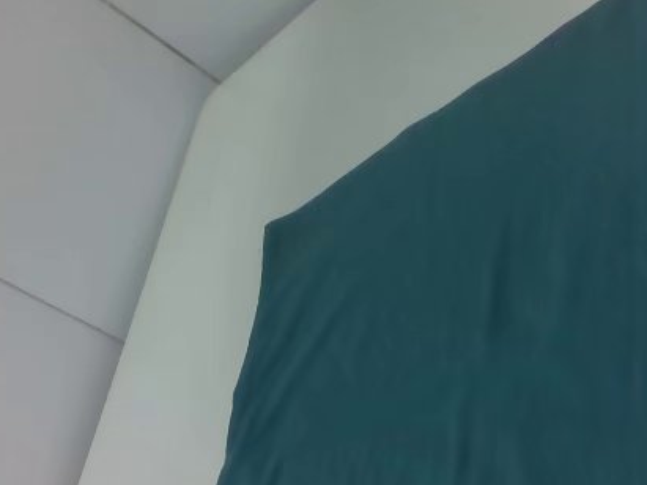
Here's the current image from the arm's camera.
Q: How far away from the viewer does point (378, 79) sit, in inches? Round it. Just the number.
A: 34
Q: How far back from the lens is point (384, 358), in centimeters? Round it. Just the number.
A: 62
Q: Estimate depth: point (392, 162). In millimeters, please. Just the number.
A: 753
